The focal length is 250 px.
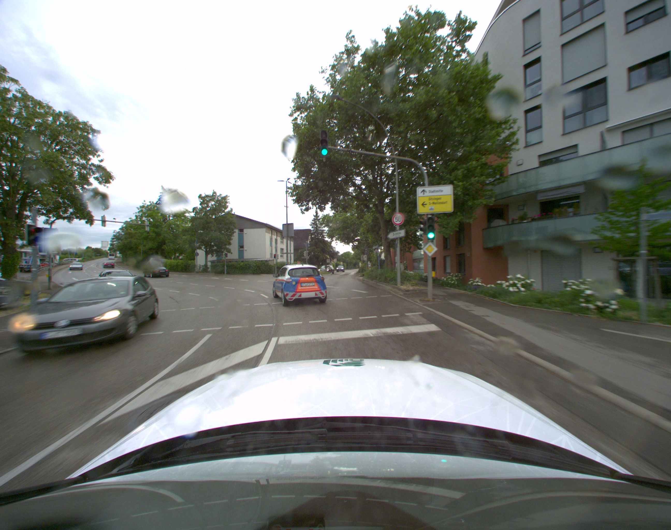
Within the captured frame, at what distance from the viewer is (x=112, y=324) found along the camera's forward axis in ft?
18.4

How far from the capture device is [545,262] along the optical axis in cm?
1519

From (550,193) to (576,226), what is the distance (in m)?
2.12

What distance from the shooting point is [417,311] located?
7.43 m

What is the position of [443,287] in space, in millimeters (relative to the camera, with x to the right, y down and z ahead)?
(5576, 1304, 13624)

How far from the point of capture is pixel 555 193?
43.3ft

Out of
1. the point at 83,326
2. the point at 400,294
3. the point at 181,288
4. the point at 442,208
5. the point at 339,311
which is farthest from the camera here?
the point at 181,288

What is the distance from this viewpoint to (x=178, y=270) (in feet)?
134

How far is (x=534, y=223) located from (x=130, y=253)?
301ft

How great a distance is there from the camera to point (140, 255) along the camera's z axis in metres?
72.4

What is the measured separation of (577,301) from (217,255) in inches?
1530

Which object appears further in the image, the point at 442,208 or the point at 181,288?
the point at 181,288

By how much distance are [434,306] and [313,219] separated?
2317 inches

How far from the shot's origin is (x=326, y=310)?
8.72 metres

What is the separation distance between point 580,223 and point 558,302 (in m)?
7.60

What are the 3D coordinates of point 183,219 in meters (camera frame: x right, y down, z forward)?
(-37.71, -10.46, 60.31)

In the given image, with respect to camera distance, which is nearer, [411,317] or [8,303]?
[411,317]

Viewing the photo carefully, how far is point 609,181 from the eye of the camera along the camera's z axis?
12355 millimetres

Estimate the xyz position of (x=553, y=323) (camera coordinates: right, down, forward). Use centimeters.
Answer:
(469, 129, 552)

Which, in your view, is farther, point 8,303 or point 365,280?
point 365,280

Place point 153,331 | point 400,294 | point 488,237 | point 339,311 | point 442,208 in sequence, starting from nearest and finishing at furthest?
point 153,331 < point 339,311 < point 442,208 < point 400,294 < point 488,237

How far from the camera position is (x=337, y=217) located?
4255cm

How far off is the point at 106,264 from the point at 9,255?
49.2 metres
